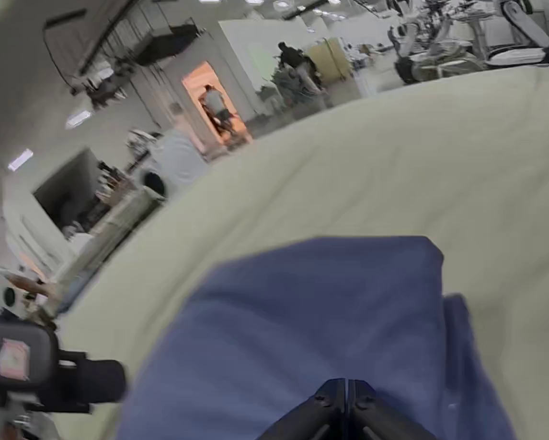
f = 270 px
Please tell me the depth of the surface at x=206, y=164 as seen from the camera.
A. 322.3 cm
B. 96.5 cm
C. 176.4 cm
A. 322.3 cm
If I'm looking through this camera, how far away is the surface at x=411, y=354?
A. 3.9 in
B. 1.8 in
A. 3.9 in
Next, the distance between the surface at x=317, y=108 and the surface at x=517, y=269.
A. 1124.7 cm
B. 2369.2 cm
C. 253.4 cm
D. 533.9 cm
D. 533.9 cm
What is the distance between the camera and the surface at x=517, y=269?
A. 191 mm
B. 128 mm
B. 128 mm
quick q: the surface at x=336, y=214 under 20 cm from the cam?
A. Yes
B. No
B. No
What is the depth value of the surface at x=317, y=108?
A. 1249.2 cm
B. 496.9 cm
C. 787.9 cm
B. 496.9 cm
